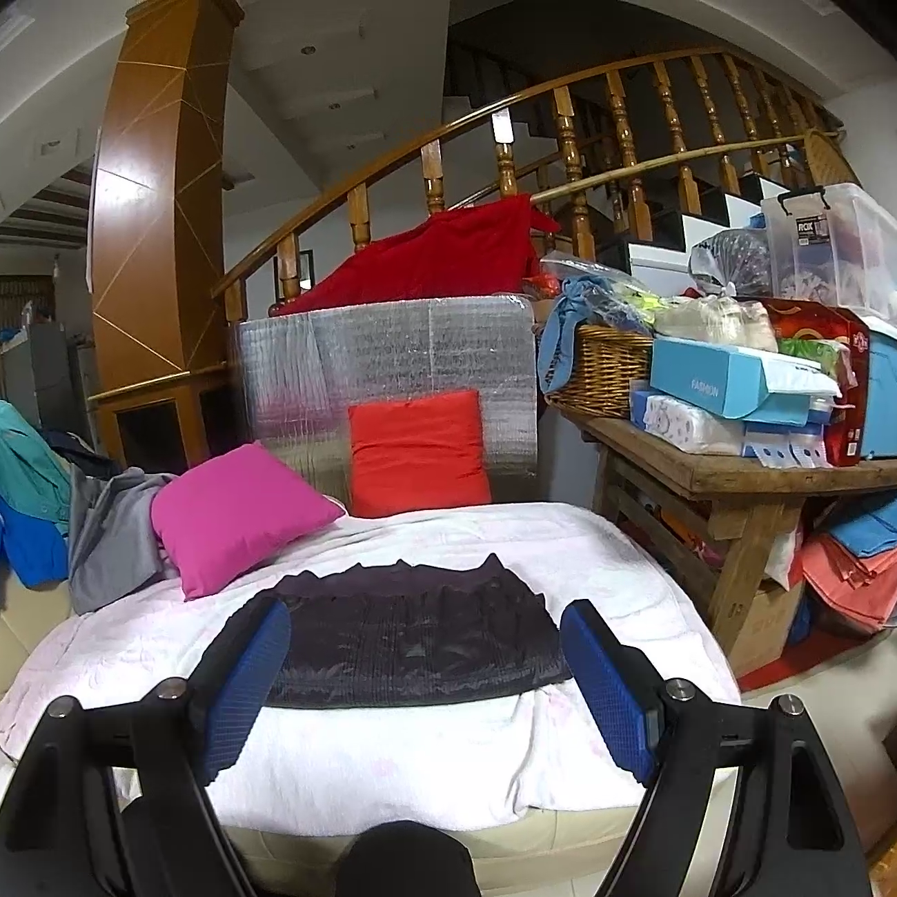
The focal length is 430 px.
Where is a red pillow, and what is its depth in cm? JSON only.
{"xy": [419, 450], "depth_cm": 130.5}
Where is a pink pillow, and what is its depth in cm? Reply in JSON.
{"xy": [235, 509], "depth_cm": 92.0}
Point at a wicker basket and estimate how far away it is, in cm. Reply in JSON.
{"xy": [611, 359], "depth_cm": 89.7}
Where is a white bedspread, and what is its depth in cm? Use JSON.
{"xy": [457, 767], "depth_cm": 43.5}
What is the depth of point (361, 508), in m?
1.25
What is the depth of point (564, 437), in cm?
142.0
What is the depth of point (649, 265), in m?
1.23
